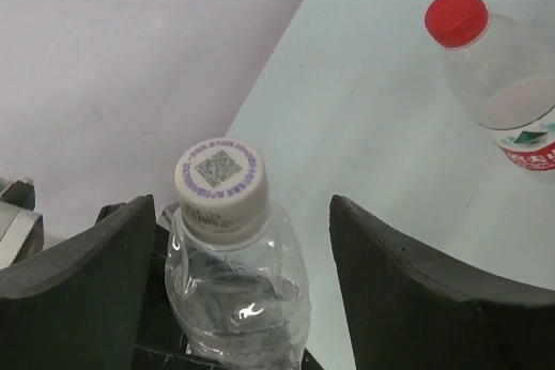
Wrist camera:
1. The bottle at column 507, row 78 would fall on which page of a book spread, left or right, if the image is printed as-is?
Right.
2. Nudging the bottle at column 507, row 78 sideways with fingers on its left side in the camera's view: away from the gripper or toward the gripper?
Away from the gripper.
